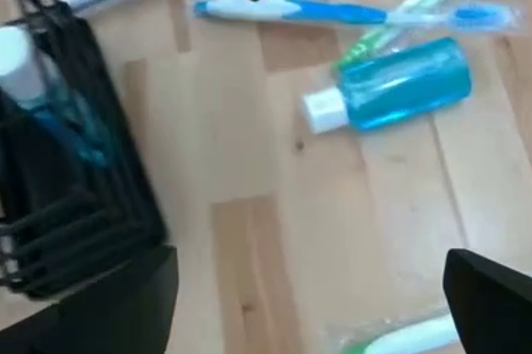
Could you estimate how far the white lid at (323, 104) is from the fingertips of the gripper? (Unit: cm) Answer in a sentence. The distance from the fingertips to the white lid at (323, 104) is 15.2 centimetres.
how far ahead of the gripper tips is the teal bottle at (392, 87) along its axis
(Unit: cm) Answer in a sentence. The forward distance from the fingertips along the gripper's pointing direction to the teal bottle at (392, 87) is 15.5 centimetres.
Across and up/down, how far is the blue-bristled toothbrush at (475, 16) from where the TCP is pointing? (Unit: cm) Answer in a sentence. To face the blue-bristled toothbrush at (475, 16) head-on, the hand should translate 9.9 centimetres to the right and 5.5 centimetres up.
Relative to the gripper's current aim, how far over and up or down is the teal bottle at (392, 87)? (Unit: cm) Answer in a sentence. To line the gripper up with the teal bottle at (392, 87), it should move 5.6 centimetres to the right and 1.8 centimetres up.
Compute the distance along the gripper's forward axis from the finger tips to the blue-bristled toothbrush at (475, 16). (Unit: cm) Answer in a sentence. Counting only the direction the gripper points, the blue-bristled toothbrush at (475, 16) is ahead of the jaw tips by 16.6 centimetres.
